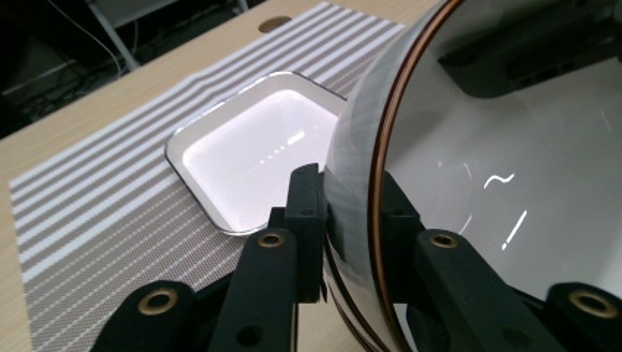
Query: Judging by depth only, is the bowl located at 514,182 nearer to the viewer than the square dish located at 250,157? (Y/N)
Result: Y
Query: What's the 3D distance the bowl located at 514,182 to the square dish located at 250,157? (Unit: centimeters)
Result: Around 20.5 cm, point to point.
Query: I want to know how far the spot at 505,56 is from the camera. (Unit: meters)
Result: Approximately 0.097 m.
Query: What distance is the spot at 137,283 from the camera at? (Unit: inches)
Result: Approximately 8.9 in.
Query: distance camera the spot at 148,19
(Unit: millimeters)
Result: Estimated at 1939 mm.
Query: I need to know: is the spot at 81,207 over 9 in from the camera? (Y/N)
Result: Y
